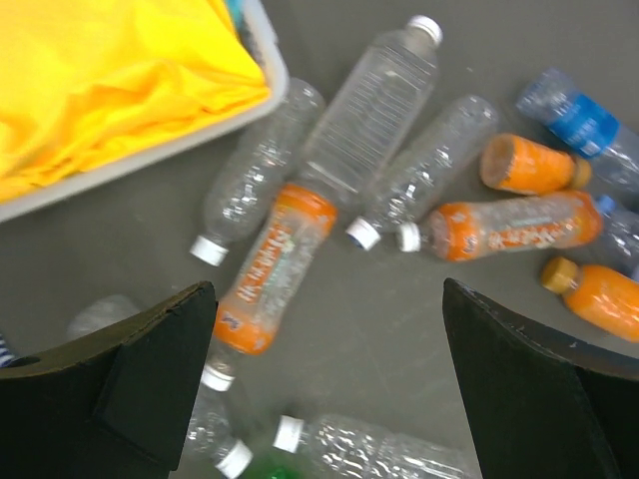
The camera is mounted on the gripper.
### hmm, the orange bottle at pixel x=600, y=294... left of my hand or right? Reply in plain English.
Aligning the TCP with the orange bottle at pixel x=600, y=294 requires a shift to the right.

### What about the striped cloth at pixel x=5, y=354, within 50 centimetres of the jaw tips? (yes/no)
Yes.

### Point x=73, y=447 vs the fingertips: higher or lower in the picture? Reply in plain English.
Point x=73, y=447 is lower in the picture.

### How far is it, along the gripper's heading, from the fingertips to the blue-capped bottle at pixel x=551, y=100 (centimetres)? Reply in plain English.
The blue-capped bottle at pixel x=551, y=100 lies ahead of the gripper tips, along the gripper axis, by 32.6 centimetres.

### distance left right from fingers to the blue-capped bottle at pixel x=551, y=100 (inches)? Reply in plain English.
Measured left/right from the fingertips, the blue-capped bottle at pixel x=551, y=100 sits 10.0 inches right.

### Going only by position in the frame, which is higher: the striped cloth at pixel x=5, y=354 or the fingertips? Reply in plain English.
The fingertips are higher in the frame.

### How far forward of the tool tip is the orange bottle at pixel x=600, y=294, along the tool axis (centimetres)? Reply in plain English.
Along the gripper's pointing direction, the orange bottle at pixel x=600, y=294 lies ahead of the fingertips by 14.4 centimetres.

